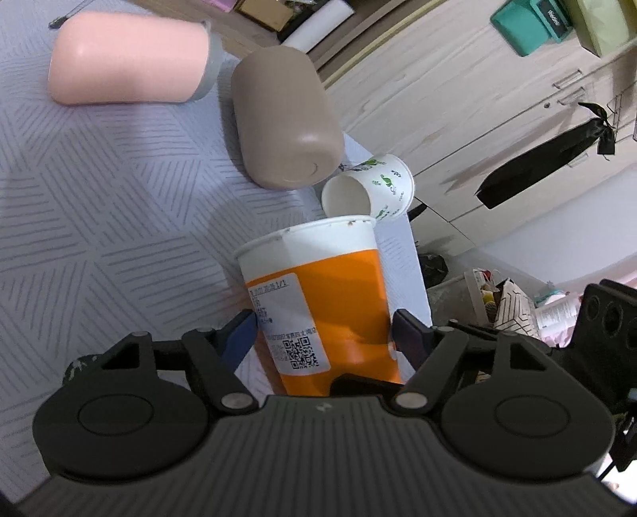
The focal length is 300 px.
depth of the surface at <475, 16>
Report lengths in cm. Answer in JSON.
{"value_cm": 37.8}
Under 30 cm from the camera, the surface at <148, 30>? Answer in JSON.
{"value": true}
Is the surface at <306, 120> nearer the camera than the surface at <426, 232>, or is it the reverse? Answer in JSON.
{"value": "surface at <306, 120>"}
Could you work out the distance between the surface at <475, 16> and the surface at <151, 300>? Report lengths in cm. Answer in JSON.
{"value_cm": 64.5}
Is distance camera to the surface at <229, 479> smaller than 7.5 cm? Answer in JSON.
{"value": true}
